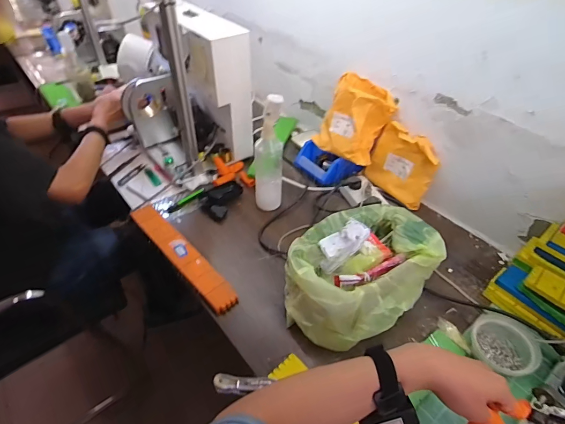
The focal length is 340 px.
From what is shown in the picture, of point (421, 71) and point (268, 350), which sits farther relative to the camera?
point (421, 71)

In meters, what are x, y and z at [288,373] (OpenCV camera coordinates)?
(0.009, 0.255, 0.543)

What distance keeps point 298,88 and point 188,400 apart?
1.076 m

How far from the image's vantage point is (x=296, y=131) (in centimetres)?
111.3

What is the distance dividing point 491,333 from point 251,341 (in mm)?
416

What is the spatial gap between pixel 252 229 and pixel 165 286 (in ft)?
1.916

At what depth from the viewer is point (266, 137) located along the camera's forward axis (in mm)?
713

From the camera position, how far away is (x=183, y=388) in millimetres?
1157

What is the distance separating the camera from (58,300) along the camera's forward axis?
2.523 feet

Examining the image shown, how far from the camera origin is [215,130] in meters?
0.935

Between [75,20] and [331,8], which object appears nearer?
[331,8]

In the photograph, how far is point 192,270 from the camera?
2.202 feet

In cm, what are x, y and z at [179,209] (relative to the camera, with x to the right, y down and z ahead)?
(-25.0, -0.6, 83.0)

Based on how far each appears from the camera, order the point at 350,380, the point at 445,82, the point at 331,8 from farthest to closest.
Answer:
the point at 331,8, the point at 445,82, the point at 350,380

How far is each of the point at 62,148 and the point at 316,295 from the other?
863 millimetres

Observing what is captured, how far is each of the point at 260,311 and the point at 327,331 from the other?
14.2 centimetres

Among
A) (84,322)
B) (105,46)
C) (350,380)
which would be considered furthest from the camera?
(105,46)

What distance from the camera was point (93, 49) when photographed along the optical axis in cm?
132.9

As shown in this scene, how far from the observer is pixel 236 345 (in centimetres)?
58.8

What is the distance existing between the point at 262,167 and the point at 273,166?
2.6cm

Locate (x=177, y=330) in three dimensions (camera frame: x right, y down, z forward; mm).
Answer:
(-370, 417, 1203)

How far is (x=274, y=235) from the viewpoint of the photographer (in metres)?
0.757

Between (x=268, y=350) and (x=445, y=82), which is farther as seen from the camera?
(x=445, y=82)
